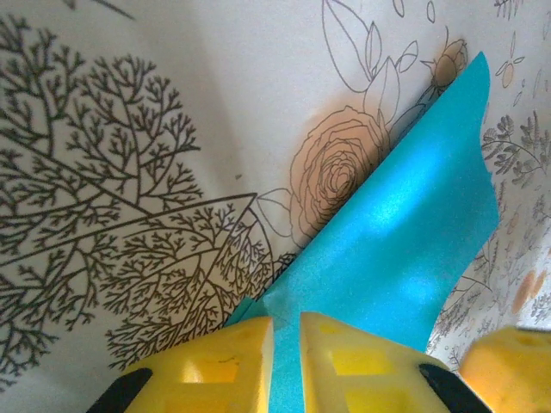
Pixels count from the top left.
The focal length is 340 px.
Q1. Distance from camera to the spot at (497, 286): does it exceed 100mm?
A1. Yep.

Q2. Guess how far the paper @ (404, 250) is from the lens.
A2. About 12.2cm.

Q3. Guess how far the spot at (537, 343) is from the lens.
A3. About 13.7cm.

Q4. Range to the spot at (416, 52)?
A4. About 9.7cm.

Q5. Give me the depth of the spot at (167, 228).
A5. About 6.7cm.

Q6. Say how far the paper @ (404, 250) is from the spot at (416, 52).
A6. About 6.6cm.

